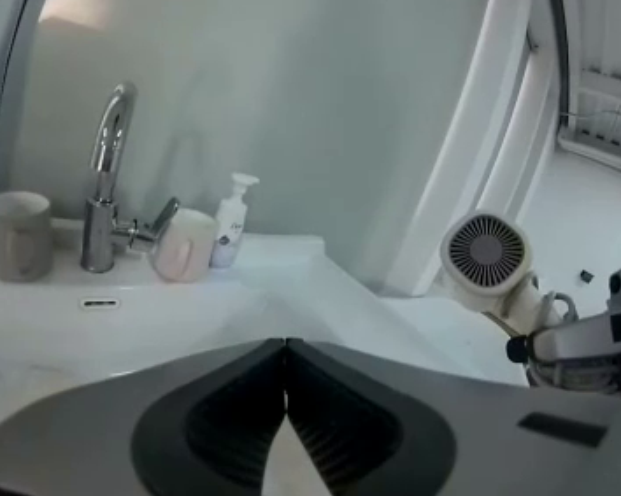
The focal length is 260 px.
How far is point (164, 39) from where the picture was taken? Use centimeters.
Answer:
35.1 cm
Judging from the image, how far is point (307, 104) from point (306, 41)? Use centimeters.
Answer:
15.8 cm
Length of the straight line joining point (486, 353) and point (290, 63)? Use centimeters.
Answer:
128.8 cm
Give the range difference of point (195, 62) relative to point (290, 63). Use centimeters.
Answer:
-12.2 cm
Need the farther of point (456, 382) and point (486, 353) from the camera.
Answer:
Point (486, 353)
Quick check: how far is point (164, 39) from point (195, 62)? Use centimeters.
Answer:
7.6 cm
